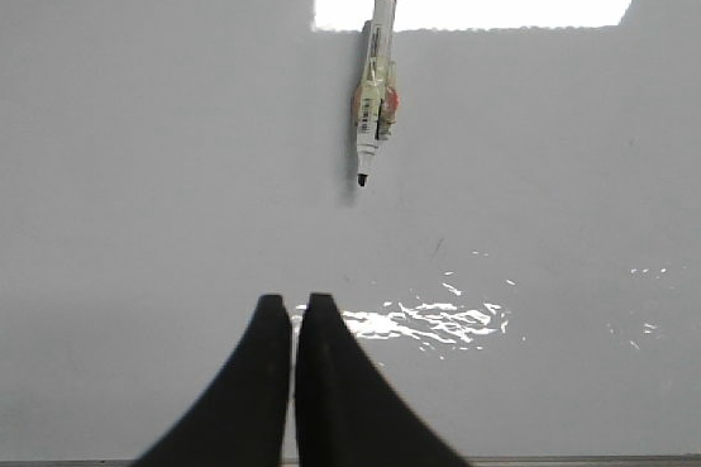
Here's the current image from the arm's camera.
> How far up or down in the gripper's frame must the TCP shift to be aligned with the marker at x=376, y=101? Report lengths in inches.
Down by 1.3 inches
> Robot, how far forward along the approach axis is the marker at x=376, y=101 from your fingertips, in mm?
About 293 millimeters
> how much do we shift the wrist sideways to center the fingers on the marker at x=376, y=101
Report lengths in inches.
Right by 2.2 inches
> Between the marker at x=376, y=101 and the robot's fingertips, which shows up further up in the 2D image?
The marker at x=376, y=101
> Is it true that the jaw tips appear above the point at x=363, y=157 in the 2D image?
No
